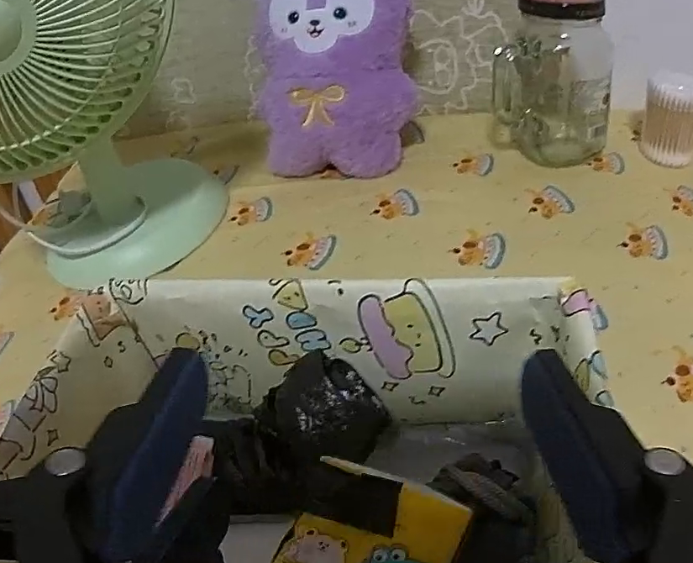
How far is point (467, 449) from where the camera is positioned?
215 millimetres

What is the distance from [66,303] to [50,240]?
2.65 inches

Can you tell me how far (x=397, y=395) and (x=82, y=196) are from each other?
348 millimetres

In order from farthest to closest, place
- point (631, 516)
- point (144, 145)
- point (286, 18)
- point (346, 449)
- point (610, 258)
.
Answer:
1. point (144, 145)
2. point (286, 18)
3. point (610, 258)
4. point (346, 449)
5. point (631, 516)

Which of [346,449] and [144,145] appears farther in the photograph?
[144,145]

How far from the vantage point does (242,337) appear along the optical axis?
7.94 inches

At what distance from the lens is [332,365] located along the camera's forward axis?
0.192 m

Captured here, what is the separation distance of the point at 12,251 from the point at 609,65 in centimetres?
55.4

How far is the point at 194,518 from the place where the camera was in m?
0.104

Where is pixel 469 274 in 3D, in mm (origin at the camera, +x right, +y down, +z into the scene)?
(77, -4, 321)

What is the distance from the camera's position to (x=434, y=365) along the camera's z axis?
0.639 feet

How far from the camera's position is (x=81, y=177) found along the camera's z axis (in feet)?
1.703

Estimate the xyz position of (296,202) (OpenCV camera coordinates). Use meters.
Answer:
(-0.041, -0.064, 0.417)

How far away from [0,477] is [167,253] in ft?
0.842

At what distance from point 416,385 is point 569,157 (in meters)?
0.281

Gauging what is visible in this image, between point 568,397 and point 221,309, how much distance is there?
0.450 ft

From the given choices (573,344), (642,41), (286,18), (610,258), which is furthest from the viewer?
(642,41)

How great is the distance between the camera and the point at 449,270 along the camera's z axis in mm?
326

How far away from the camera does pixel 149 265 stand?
37.1 cm

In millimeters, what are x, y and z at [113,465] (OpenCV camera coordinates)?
(-39, 32, 77)

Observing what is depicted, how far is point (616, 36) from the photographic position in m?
0.420

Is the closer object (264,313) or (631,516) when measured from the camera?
(631,516)

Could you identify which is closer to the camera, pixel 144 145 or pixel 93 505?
pixel 93 505
